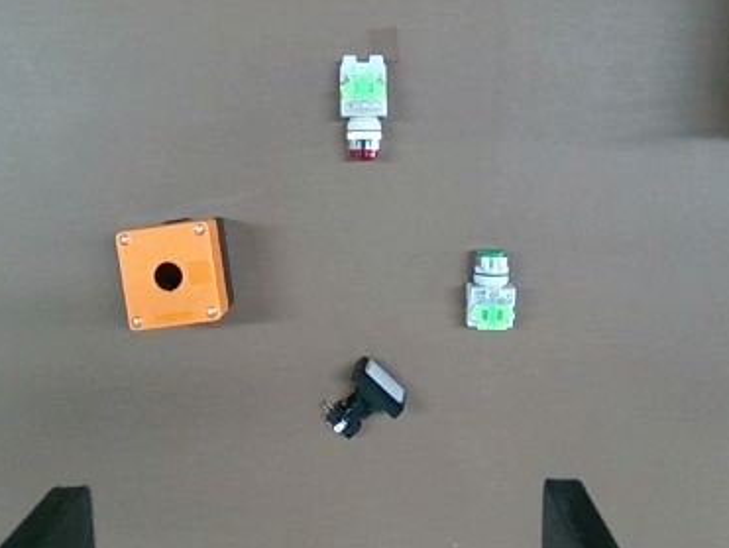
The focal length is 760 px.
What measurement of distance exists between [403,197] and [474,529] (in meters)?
0.29

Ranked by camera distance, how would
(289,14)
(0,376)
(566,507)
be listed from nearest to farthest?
(566,507) < (289,14) < (0,376)

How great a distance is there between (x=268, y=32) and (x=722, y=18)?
0.38m

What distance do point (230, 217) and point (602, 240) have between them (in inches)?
12.31

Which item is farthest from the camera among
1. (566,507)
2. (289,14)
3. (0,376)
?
(0,376)

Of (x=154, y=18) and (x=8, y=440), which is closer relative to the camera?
(x=154, y=18)

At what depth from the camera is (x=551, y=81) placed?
0.62 metres

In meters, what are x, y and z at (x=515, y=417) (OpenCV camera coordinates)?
(0.130, 0.122, 0.662)

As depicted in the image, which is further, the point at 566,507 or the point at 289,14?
the point at 289,14

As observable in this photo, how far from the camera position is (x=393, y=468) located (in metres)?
0.67

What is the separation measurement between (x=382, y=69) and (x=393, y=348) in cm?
23.3

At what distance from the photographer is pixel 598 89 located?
0.62m

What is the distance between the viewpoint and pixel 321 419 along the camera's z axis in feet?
2.17

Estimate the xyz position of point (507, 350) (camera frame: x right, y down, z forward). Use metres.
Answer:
(0.122, 0.064, 0.654)

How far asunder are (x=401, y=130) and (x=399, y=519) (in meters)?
0.34

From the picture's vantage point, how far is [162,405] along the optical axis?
66.1 cm

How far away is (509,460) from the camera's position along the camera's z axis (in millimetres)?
668

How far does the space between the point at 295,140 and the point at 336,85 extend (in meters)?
0.06

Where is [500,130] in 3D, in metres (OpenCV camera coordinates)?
(0.113, -0.120, 0.627)

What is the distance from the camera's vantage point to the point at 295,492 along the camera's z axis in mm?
672

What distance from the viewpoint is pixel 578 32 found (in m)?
0.61

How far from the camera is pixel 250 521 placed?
0.68 metres
